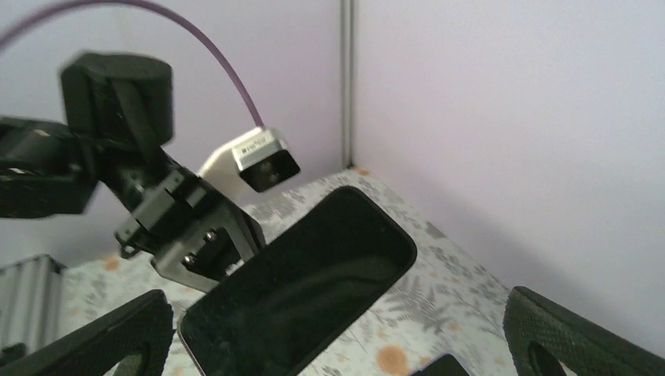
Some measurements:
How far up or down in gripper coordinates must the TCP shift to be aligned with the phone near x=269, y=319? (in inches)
3.4 inches down
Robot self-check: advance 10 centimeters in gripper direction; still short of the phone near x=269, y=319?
no
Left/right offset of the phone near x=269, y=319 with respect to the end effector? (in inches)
1.7 inches left
